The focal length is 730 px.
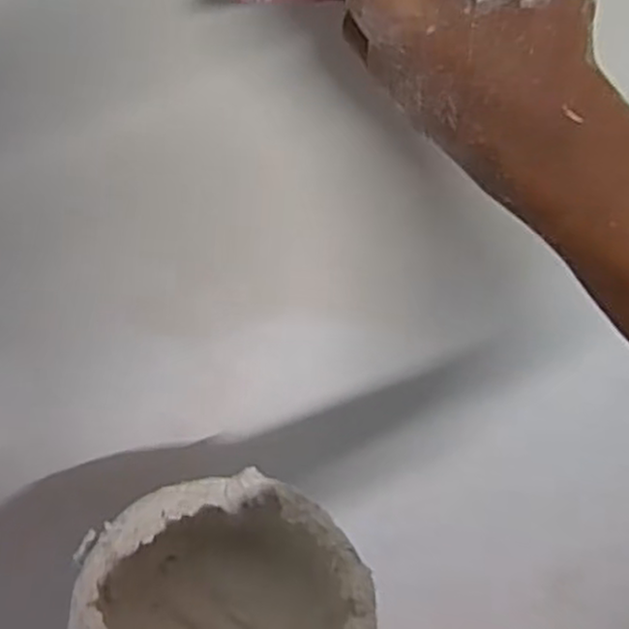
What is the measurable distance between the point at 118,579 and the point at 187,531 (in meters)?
0.058

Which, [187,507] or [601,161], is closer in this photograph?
[601,161]

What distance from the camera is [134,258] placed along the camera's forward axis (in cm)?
42.9

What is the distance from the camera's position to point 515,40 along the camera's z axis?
245mm

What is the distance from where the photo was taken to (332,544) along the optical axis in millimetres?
513

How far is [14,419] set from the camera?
51.3cm

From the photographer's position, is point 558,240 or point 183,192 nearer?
point 558,240

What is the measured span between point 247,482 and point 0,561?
0.830 m

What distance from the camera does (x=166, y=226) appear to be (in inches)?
16.42

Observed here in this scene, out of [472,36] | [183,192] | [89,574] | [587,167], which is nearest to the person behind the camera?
[472,36]

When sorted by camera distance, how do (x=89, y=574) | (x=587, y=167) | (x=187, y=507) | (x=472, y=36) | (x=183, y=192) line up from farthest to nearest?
(x=187, y=507), (x=89, y=574), (x=183, y=192), (x=587, y=167), (x=472, y=36)

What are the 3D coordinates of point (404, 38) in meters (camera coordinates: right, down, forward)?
(0.028, -0.088, 0.237)

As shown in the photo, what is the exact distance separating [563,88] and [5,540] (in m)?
1.152

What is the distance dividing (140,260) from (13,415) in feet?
0.574

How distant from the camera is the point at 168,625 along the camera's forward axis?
0.508 meters

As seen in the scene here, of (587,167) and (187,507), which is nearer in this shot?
(587,167)

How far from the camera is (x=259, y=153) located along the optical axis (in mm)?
387

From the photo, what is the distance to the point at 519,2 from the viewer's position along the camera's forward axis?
235 millimetres

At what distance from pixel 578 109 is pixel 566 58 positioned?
20mm

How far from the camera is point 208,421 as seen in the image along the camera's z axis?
0.571m

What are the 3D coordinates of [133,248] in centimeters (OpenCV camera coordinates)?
(-10.9, -3.9, 42.2)

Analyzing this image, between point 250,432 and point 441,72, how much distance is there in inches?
15.53

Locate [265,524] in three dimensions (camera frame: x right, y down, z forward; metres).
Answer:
(-0.039, 0.154, 0.544)
